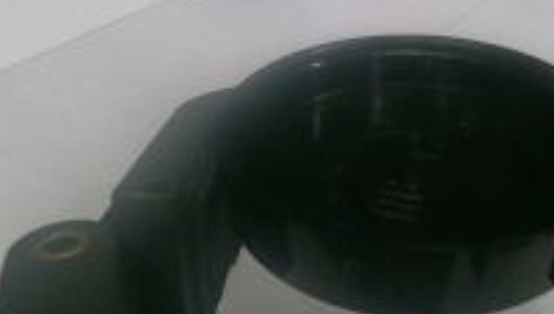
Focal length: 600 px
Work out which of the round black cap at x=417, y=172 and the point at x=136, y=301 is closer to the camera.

The point at x=136, y=301 is closest.

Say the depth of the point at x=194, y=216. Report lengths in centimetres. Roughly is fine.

Roughly 8 cm from the viewpoint.

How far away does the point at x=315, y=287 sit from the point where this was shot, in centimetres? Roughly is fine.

That's 8 cm.

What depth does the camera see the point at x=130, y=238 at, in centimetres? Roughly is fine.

Roughly 7 cm from the viewpoint.

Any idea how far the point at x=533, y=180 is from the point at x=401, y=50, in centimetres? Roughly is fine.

approx 4 cm

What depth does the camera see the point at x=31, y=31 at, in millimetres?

180 mm, roughly.

